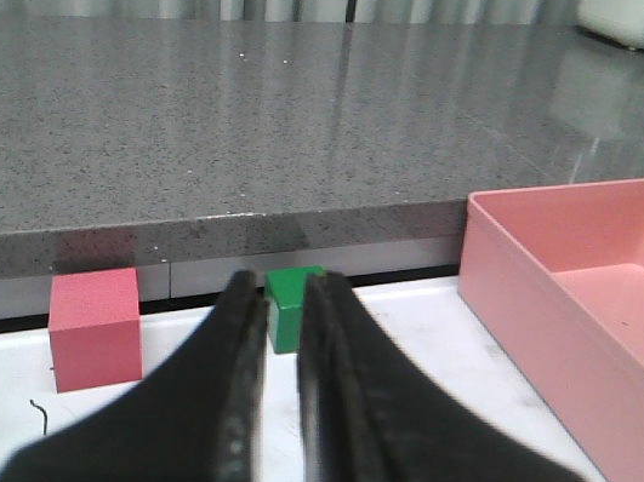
Prompt: Out of the pink bin and the pink cube at (95, 310), which is closer in? Tell me briefly.
Response: The pink cube is closer to the camera.

Prompt: From the image, estimate how long the pink cube at (95, 310) really is. Tell me briefly.
Response: That's around 0.081 metres.

Prompt: Judging from the image, how far is the pink cube at (95, 310) from the pink bin at (573, 265)? Tell me briefly.
Response: 0.452 metres or so.

